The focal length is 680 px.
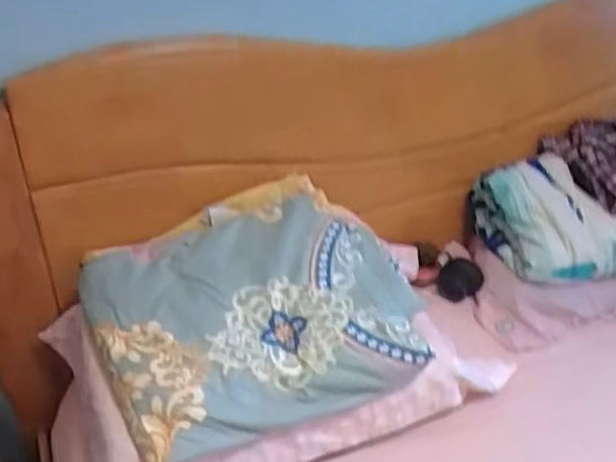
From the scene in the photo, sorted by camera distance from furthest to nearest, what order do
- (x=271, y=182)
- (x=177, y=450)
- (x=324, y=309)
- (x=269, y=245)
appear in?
(x=271, y=182) > (x=269, y=245) > (x=324, y=309) > (x=177, y=450)

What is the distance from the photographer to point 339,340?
1042mm

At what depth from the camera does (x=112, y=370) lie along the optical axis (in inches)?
39.64

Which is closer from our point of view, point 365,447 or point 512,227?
point 365,447

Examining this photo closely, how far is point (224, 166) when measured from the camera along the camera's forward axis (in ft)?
4.063

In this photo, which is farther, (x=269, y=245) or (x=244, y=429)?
(x=269, y=245)

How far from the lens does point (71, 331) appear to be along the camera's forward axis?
3.790 ft

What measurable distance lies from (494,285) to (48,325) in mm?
862

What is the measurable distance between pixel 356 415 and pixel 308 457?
0.329ft

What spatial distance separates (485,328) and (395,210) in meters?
0.333

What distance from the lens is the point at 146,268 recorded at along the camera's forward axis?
1.128 m

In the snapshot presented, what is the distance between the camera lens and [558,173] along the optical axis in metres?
1.401

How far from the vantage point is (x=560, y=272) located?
1.322 m

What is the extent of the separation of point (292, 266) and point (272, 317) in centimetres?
14.2

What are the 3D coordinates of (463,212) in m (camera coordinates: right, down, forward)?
(0.362, -0.042, 1.565)

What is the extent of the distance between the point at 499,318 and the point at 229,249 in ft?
1.938

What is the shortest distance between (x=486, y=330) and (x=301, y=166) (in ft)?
1.656

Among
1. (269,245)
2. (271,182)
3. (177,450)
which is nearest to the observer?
(177,450)

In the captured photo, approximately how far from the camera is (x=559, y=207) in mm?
1374

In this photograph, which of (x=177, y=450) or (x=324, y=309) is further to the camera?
(x=324, y=309)

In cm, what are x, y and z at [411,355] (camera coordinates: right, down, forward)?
(15.6, 18.7, 101.5)

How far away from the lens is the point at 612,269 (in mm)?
1385

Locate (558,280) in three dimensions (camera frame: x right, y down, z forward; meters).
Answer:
(0.497, 0.098, 1.333)
